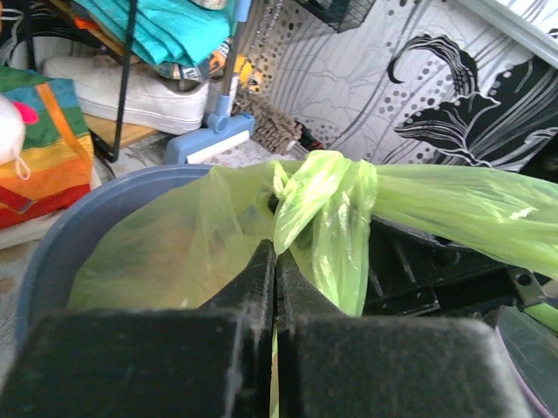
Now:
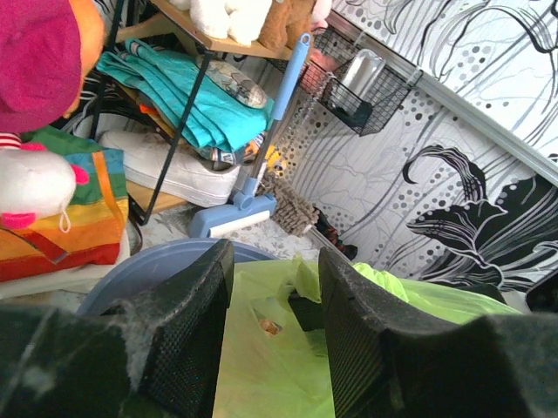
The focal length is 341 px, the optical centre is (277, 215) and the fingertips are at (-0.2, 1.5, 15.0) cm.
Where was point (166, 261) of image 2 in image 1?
[130, 195]
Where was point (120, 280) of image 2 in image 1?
[78, 222]
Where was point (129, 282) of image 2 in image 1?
[91, 222]
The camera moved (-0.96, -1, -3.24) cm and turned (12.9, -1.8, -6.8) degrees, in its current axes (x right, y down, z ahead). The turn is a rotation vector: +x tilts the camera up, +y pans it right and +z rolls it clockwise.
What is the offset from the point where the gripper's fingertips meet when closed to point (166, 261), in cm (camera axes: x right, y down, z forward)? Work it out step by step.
Same point in image 1: (130, 195)
Lens distortion: small
With the camera's turn undone = (130, 195) rotated by (-12.9, 1.8, 6.8) degrees = (140, 255)
Parallax in x = 140 - 166 = -26 px
Pixels from centre = 140 - 277 = -137 px
Depth = (focal length * move right - pixels from centre * move ahead) / parallax = (341 * (-0.96) - (-137) * (-3.24)) / (-26) = (-327.36 - 443.88) / (-26) = -771.24 / (-26) = 29.7 cm
Right of the camera: about -9.8 cm
Down from the camera: about 4.1 cm
From the fingertips = (right, down, depth) - fingertips = (-9.8, 4.1, 29.7) - (-0.2, 1.5, 15.0) = (-9.6, 2.6, 14.7) cm
Between the fingers? no
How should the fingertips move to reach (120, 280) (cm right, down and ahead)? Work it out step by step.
Same point in image 1: (78, 222)
Lens distortion: small
With the camera's turn undone = (78, 222) rotated by (-12.9, 1.8, 6.8) degrees = (84, 276)
Parallax in x = 84 - 120 = -36 px
Pixels from centre = 84 - 277 = -193 px
Depth = (focal length * move right - pixels from centre * move ahead) / parallax = (341 * (-0.96) - (-193) * (-3.24)) / (-36) = (-327.36 - 625.32) / (-36) = -952.68 / (-36) = 26.5 cm
Right of the camera: about -12.3 cm
Down from the camera: about 5.2 cm
From the fingertips = (right, down, depth) - fingertips = (-12.3, 5.2, 26.5) - (-0.2, 1.5, 15.0) = (-12.1, 3.7, 11.5) cm
Between the fingers? no
